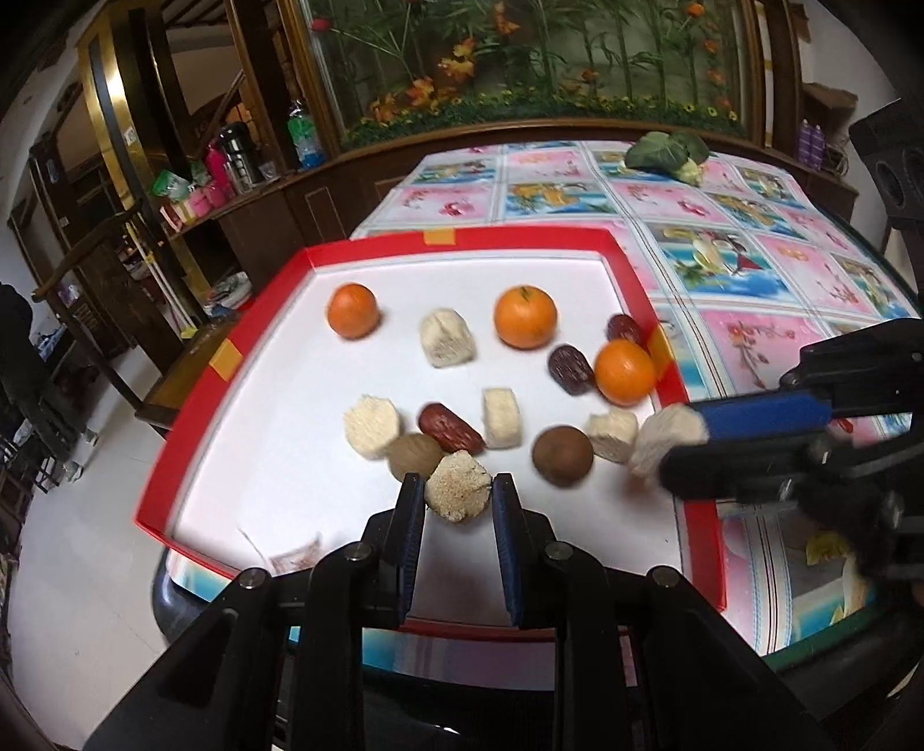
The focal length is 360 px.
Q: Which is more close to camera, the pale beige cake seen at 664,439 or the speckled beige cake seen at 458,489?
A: the pale beige cake
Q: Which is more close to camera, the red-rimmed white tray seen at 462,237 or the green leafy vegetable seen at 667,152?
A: the red-rimmed white tray
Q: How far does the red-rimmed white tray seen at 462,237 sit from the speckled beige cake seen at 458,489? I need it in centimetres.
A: approximately 20.1 centimetres
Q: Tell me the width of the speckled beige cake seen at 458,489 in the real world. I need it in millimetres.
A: approximately 23 millimetres
